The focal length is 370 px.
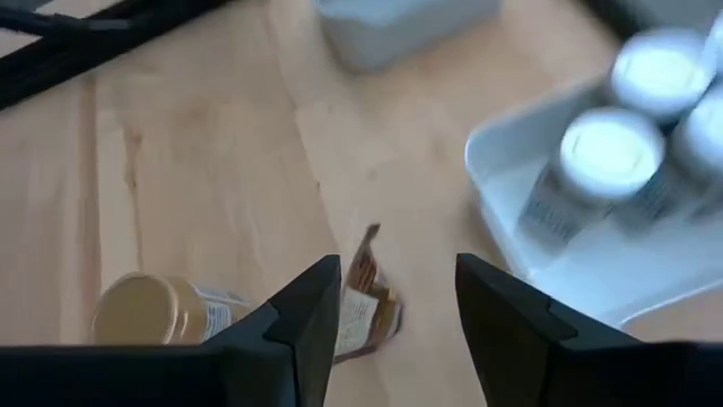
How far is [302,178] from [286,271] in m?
0.090

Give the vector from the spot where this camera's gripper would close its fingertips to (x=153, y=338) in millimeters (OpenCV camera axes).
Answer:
(-129, 56, 95)

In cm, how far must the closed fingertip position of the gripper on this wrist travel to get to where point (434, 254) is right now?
19.4

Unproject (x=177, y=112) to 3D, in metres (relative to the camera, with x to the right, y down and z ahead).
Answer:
(-0.215, -0.108, 0.421)

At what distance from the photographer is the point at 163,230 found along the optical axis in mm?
364

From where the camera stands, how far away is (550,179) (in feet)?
0.689

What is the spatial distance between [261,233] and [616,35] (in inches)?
14.62

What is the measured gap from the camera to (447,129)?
0.336 m

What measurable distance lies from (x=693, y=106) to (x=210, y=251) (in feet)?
1.187

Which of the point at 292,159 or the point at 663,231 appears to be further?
the point at 292,159

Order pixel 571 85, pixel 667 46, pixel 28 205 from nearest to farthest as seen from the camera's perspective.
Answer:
pixel 667 46
pixel 571 85
pixel 28 205

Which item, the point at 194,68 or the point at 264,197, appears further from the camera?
the point at 194,68

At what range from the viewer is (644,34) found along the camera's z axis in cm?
30.8

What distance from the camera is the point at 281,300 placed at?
0.242ft

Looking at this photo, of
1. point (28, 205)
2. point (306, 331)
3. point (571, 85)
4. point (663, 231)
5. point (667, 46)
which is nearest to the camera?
point (306, 331)

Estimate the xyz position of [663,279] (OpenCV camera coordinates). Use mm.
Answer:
(208, 51, 251)

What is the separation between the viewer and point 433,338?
27.3 centimetres

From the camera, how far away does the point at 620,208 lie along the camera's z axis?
25.5cm

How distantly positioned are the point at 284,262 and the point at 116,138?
27.7cm

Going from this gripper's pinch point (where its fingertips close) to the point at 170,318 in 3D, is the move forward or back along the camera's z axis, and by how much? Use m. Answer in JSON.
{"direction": "forward", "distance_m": 0.097}

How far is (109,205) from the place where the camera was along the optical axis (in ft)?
1.286

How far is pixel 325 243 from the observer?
0.320 m

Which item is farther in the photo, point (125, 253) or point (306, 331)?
point (125, 253)

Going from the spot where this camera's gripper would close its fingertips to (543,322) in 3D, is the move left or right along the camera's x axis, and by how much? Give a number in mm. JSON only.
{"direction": "right", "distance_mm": 22}

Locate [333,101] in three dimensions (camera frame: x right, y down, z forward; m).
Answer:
(-0.031, -0.108, 0.377)

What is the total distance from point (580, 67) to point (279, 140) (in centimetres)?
29.2

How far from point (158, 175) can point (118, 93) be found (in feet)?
0.517
